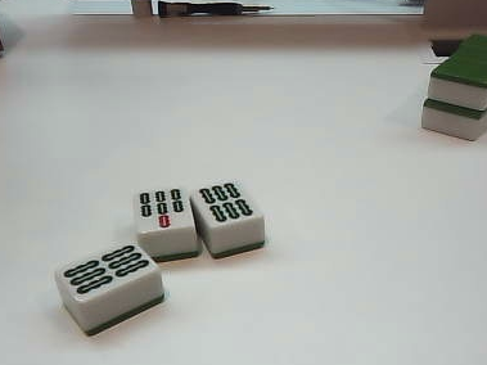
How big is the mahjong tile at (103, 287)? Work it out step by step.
Actual size ≈ 4.7 cm
Endpoints: (66, 305), (154, 264)
Apparent size = √((154 − 66)² + (305 − 264)²) = 97 px
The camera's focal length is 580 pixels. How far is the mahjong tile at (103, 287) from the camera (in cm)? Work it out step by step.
Distance = focal length × actual size ÷ apparent size = 580 × 4.7 ÷ 97 = 28.1 cm
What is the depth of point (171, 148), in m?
0.449
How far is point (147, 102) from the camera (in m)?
0.521
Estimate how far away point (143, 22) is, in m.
0.713
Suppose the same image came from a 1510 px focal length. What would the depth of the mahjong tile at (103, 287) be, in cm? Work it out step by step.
Distance = focal length × actual size ÷ apparent size = 1510 × 4.7 ÷ 97 = 73.2 cm
